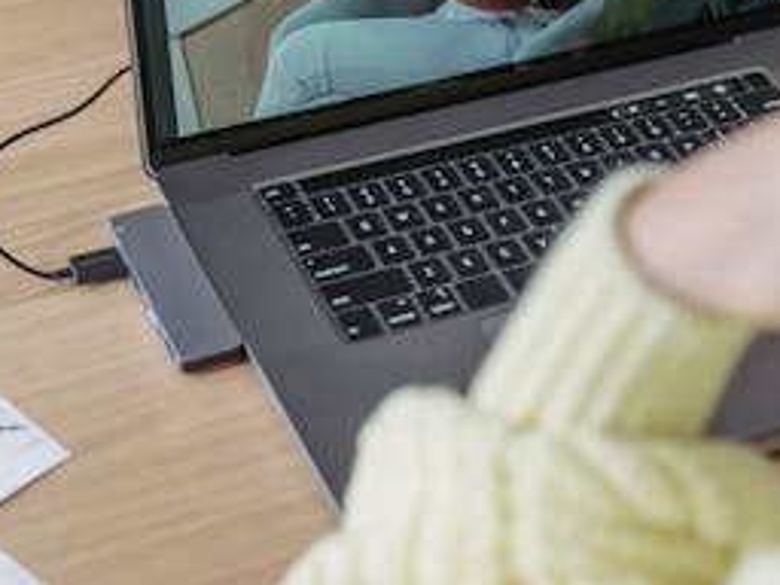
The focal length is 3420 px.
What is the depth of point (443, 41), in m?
1.511
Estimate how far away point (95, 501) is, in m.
1.363
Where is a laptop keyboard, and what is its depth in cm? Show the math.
Pixel: (479, 202)
Opposite edges: (303, 269), (778, 92)
Span in the image = √((778 - 303)² + (269 - 92)²) = 507 px
Physical span ≈ 21.8 cm
Depth = focal length × physical span / span in the image = 3420 × 21.8 / 507 = 147.1 cm
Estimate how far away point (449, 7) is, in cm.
150.8
